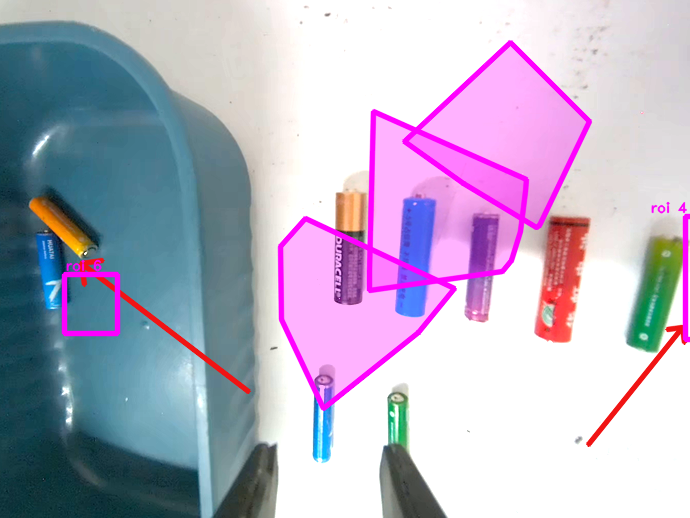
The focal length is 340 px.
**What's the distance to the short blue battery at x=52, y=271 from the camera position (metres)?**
0.188 meters

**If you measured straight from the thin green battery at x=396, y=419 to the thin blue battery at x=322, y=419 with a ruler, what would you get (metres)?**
0.037 meters

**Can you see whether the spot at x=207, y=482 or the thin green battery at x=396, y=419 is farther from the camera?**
the thin green battery at x=396, y=419

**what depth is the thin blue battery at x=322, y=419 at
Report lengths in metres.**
0.175 meters

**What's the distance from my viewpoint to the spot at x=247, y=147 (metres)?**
0.165 meters

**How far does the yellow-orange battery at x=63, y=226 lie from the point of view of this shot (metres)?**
0.180 meters

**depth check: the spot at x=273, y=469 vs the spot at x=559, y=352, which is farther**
the spot at x=559, y=352

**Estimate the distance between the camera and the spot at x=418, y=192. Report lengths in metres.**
0.156 meters

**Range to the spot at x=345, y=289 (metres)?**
0.156 meters

